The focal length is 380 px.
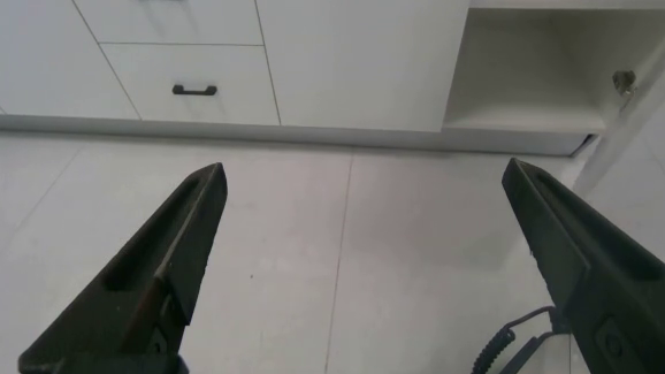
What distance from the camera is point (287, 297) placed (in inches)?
31.12

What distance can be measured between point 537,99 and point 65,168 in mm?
1275

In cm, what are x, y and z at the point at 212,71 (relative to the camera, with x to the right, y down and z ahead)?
(-27.3, -25.9, 87.4)

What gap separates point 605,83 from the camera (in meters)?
0.895

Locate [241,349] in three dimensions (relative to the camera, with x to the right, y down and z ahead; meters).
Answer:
(-0.175, 0.310, 0.725)

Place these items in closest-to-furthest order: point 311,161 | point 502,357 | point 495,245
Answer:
point 502,357 → point 495,245 → point 311,161

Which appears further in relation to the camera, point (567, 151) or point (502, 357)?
point (567, 151)

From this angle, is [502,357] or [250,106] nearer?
[502,357]

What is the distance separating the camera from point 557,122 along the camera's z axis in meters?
0.909

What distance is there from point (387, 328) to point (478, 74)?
71.3 cm

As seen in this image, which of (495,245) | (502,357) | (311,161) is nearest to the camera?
(502,357)

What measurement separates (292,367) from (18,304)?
0.607 m

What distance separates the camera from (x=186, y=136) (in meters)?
1.112

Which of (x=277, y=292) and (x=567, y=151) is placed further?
(x=567, y=151)

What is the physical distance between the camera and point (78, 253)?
0.885 metres

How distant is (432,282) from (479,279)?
0.330 feet

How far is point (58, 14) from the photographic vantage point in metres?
0.811

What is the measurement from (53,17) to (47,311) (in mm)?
617

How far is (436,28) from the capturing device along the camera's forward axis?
0.735 meters

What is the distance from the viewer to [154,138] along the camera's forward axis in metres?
1.120

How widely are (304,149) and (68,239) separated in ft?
2.014

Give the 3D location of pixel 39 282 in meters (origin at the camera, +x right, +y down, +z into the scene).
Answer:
(-0.644, 0.210, 0.842)

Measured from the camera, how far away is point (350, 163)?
102.3cm
